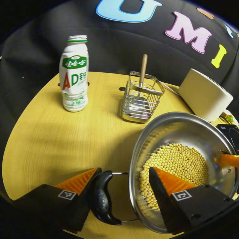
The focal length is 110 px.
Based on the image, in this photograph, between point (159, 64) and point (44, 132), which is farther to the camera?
point (159, 64)

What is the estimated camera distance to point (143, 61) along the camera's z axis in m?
0.237

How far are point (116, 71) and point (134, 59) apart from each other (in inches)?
4.94

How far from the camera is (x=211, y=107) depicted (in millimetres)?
267

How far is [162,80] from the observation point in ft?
2.048

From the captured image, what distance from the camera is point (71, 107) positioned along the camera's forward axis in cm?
22.0

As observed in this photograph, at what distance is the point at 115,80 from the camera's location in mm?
409

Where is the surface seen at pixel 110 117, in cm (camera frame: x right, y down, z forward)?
(-2.0, -0.6, 24.9)

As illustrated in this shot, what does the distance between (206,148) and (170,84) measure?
0.456m

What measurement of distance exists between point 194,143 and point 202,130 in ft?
0.138

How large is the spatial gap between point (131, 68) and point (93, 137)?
0.507 m

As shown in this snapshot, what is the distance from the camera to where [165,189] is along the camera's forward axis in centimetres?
7.3

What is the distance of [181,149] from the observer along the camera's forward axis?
199mm

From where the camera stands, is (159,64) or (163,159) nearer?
(163,159)

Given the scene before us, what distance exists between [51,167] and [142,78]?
28.8 centimetres

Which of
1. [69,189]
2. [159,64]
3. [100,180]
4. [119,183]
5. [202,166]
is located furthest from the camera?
[159,64]

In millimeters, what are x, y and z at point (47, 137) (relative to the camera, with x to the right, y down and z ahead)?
(-141, 39, 174)

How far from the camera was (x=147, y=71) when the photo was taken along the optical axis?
0.565 metres

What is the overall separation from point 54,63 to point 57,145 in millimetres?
466

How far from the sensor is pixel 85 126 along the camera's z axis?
0.215 meters

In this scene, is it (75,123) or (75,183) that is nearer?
(75,183)

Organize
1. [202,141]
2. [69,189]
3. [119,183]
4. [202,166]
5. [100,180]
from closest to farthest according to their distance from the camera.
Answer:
[69,189], [100,180], [119,183], [202,166], [202,141]

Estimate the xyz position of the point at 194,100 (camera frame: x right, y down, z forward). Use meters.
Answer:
(0.293, -0.089, 0.342)
